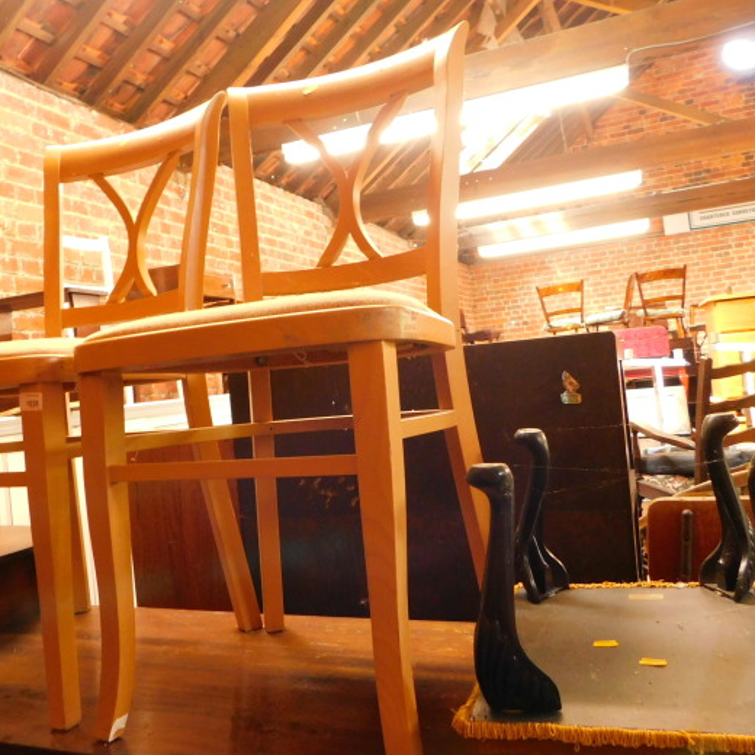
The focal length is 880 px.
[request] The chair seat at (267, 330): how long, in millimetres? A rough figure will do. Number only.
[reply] 380
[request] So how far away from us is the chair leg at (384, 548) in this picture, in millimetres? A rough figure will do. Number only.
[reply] 858
